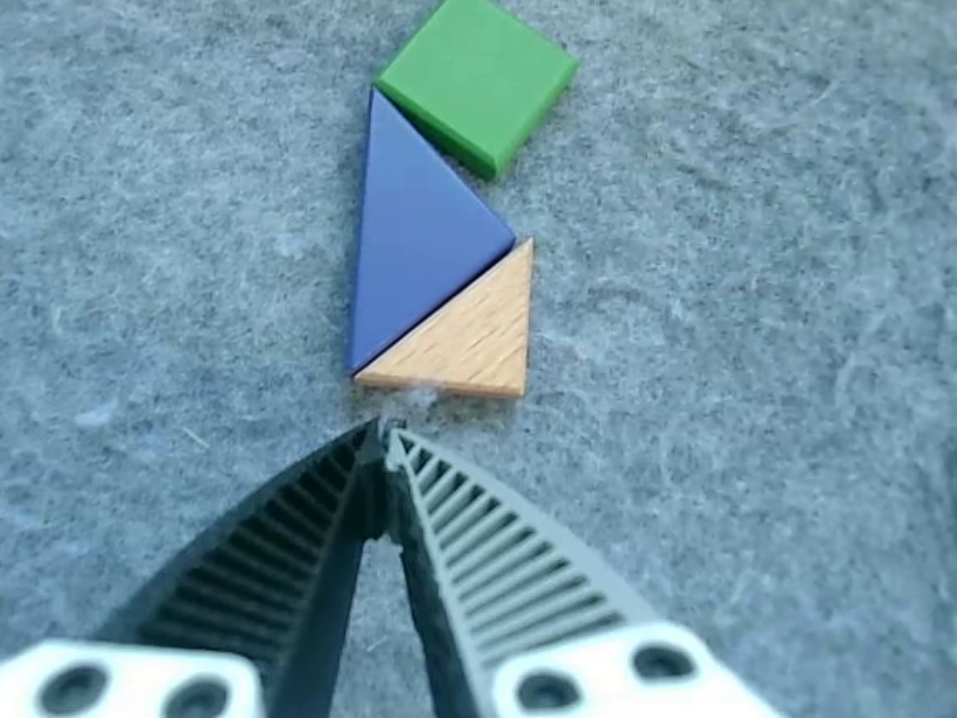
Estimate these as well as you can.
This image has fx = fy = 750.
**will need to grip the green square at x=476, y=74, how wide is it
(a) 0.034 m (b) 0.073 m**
a

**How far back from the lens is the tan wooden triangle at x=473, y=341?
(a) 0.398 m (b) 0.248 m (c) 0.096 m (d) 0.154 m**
d

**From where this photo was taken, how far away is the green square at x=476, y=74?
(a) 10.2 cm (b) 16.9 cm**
b

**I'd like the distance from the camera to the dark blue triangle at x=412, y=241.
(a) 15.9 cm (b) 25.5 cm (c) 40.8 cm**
a

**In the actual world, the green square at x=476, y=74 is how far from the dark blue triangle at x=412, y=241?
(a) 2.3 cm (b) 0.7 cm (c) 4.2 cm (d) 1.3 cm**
c

